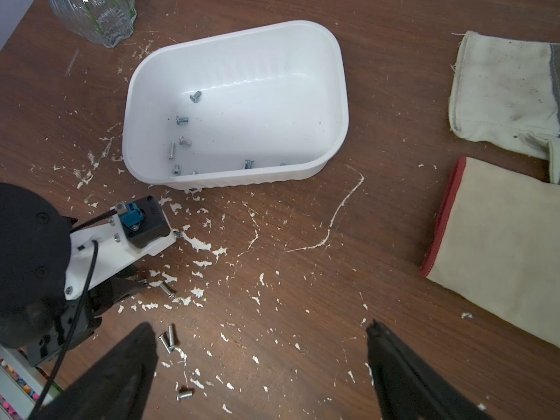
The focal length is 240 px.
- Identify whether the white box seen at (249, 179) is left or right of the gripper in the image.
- left
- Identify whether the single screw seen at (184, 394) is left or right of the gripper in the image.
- left
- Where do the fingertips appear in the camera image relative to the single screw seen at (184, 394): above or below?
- above
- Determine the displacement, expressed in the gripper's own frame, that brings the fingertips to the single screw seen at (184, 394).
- 8.3 centimetres to the left, 20.1 centimetres down and 8.0 centimetres forward
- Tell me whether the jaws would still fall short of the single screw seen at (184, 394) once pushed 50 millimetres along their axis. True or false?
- true
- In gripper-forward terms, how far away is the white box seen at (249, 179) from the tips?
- 17.6 centimetres
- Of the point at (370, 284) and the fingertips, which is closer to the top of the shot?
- the point at (370, 284)
